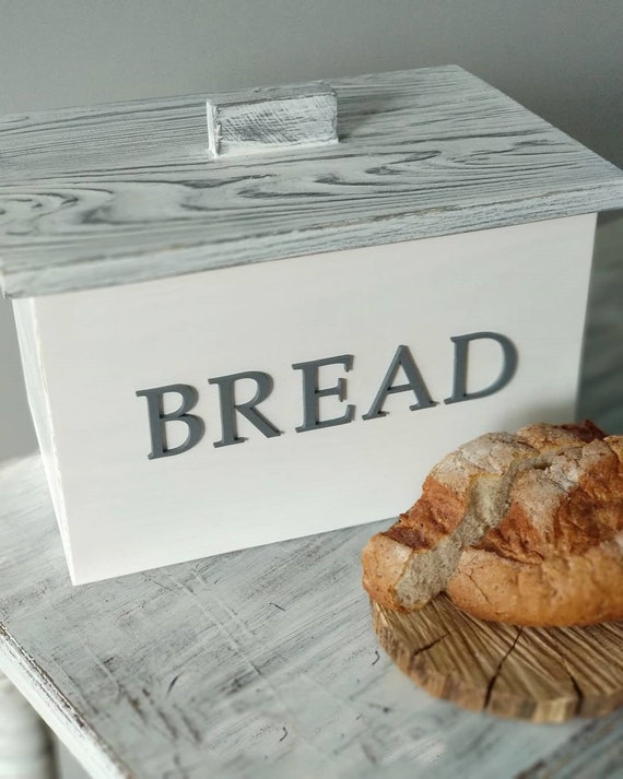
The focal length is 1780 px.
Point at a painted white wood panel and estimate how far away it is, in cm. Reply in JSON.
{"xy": [279, 338], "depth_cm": 104.4}
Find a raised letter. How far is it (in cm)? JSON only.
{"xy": [318, 393], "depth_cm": 106.9}
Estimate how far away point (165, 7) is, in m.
1.362
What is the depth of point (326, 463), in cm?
110.1
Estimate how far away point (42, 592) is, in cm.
108.8
